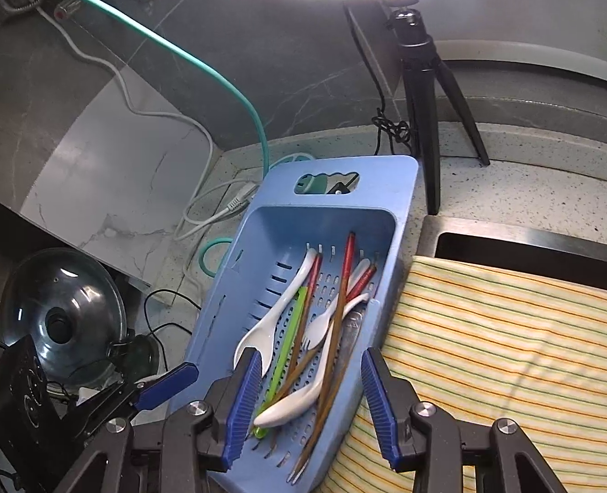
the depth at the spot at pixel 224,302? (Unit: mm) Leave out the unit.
292

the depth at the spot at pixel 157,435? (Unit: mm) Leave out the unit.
63

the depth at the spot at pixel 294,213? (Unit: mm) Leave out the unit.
291

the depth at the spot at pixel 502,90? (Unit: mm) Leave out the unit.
218

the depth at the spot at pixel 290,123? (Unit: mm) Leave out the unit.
400

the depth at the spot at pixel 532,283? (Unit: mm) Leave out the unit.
169

